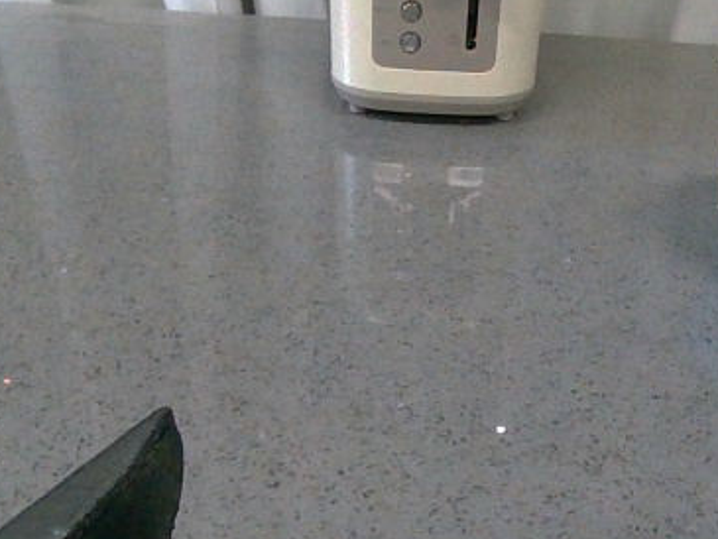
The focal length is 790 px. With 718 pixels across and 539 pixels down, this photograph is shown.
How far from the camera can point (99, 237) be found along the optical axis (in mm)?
438

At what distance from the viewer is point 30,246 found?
428 millimetres

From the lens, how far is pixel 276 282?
39.8 centimetres

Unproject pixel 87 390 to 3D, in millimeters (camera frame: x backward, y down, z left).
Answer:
(-330, 49, 110)

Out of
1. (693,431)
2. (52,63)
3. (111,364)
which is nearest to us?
(693,431)

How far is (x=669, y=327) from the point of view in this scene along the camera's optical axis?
14.21 inches

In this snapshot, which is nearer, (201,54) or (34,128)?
(34,128)

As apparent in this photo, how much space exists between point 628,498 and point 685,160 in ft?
1.05

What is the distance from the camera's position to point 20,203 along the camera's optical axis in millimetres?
471

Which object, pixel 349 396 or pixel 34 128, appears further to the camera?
pixel 34 128

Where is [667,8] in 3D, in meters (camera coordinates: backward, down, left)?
(-0.755, -0.259, -0.307)

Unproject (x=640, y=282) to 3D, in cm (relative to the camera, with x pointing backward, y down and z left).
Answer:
(-39.4, 0.7, -14.5)

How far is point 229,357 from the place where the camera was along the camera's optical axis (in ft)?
1.14

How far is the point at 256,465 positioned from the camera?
293 millimetres

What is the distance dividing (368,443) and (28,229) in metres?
0.25

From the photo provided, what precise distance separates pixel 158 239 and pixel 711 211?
0.32 m

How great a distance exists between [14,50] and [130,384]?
49.8 centimetres

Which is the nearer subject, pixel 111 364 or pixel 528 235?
pixel 111 364

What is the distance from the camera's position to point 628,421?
308mm

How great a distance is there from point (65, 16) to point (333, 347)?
0.60 m

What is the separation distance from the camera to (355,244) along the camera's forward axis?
0.43m

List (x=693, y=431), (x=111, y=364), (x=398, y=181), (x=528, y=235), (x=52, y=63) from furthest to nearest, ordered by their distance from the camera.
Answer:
1. (x=52, y=63)
2. (x=398, y=181)
3. (x=528, y=235)
4. (x=111, y=364)
5. (x=693, y=431)

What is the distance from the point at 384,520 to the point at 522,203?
251 mm
